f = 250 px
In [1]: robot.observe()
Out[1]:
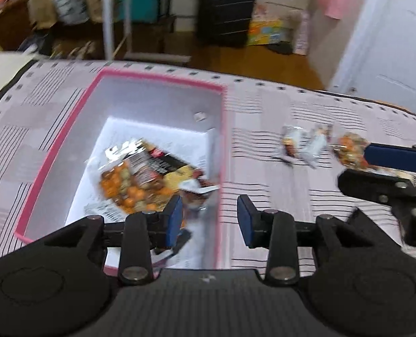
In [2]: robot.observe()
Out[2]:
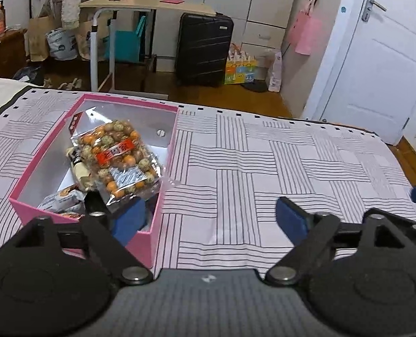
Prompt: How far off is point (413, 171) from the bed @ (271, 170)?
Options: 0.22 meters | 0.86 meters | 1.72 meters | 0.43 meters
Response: 1.72 meters

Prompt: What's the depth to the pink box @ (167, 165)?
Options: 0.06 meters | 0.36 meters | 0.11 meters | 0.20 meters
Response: 0.36 meters

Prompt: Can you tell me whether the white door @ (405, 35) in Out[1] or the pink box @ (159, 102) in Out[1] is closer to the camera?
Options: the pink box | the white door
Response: the pink box

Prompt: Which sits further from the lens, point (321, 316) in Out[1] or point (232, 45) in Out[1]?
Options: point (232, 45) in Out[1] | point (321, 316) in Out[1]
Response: point (232, 45) in Out[1]

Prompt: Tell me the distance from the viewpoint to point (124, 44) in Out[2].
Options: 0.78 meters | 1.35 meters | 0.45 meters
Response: 1.35 meters

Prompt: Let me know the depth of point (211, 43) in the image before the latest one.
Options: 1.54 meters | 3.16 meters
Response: 1.54 meters

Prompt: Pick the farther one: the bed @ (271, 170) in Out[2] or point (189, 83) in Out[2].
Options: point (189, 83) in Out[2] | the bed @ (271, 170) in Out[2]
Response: point (189, 83) in Out[2]

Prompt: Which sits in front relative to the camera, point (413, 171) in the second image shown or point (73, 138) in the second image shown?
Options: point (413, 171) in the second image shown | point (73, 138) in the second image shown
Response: point (73, 138) in the second image shown

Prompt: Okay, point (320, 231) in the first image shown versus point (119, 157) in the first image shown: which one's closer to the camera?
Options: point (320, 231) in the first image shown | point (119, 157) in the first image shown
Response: point (320, 231) in the first image shown

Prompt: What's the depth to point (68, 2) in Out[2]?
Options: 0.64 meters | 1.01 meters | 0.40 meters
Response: 1.01 meters

